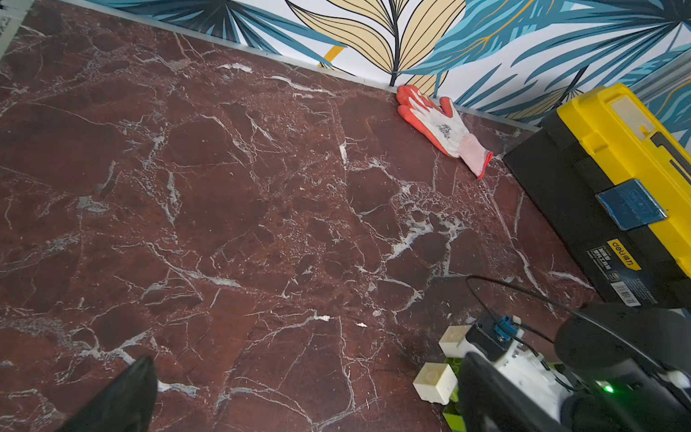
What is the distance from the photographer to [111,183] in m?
0.33

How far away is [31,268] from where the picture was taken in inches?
10.60

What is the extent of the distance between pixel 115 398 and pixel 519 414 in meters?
0.10

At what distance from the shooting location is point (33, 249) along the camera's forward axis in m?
0.27

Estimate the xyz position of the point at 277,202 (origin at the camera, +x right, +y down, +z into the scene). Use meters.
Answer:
(-0.096, -0.019, 0.416)

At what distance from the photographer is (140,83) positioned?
386 millimetres

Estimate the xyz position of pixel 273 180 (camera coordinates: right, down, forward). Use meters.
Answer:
(-0.105, -0.048, 0.425)

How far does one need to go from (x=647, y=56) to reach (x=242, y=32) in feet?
2.66

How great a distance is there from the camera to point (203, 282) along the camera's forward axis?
0.34 m

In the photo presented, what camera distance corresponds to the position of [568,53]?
0.65 meters

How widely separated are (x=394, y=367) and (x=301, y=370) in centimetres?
12.2

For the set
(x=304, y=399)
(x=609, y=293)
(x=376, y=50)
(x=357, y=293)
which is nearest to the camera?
(x=304, y=399)

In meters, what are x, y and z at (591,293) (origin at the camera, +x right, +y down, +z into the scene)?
(0.444, 0.129, 0.636)

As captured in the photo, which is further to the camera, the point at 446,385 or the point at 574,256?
the point at 574,256

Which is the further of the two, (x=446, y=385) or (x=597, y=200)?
(x=597, y=200)

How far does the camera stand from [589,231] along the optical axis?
60.8 centimetres

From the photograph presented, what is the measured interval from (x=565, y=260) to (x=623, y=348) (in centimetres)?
47.8

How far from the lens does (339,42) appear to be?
54.6cm

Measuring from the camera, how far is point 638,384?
0.22 meters

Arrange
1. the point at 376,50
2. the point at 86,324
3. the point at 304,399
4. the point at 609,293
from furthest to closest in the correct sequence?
the point at 609,293 > the point at 376,50 > the point at 304,399 > the point at 86,324

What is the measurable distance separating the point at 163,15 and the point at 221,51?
0.11 meters

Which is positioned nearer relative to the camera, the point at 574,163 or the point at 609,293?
the point at 574,163

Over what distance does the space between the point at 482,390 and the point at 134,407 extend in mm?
94
